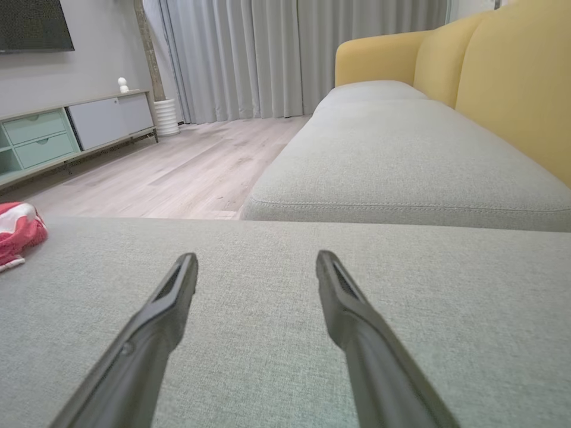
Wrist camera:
How far away from the viewer does the low cabinet near [21, 142] sit? A rough figure will do.

1.6 m

What's the distance from my viewpoint to the point at [401, 209]? A rough figure will do.

0.5 m

Distance of the point at [323, 40] from the lens? A rough figure will do.

3.2 m

Farther one, the point at [11, 74] or the point at [113, 381]?

The point at [11, 74]

